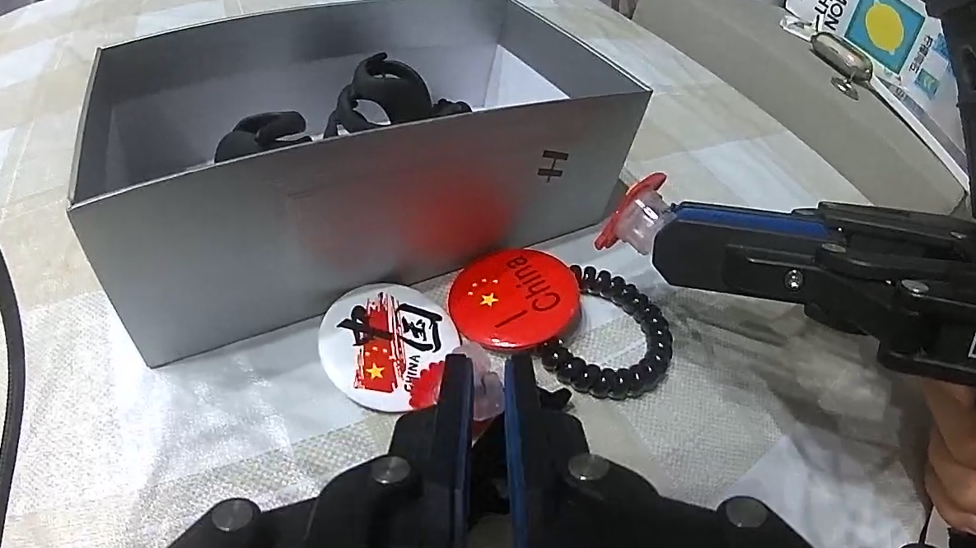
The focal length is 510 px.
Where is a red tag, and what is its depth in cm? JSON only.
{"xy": [516, 299], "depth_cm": 16.1}
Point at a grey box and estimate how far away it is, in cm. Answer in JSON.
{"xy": [204, 253], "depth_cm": 11.3}
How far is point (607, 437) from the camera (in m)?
0.142
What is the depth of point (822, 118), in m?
0.321
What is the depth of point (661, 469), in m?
0.136
